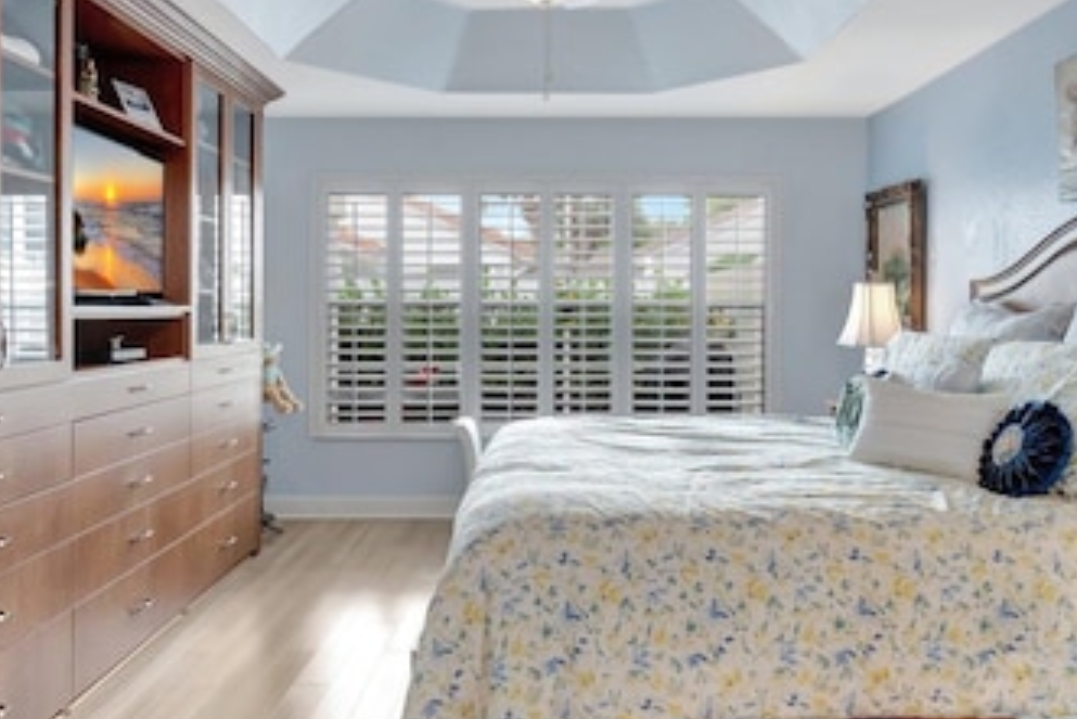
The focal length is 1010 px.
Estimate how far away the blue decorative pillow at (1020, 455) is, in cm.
267.2
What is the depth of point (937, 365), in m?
3.598
